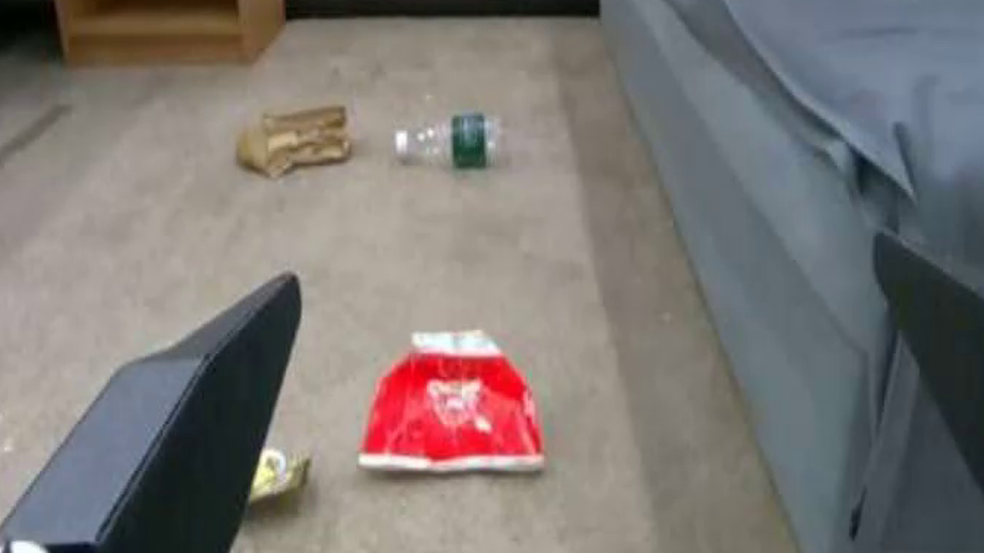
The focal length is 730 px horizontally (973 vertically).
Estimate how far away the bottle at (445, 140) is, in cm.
118.7
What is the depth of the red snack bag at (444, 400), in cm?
68.9
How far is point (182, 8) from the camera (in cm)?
166.1
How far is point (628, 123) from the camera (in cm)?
134.0
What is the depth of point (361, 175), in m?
1.163
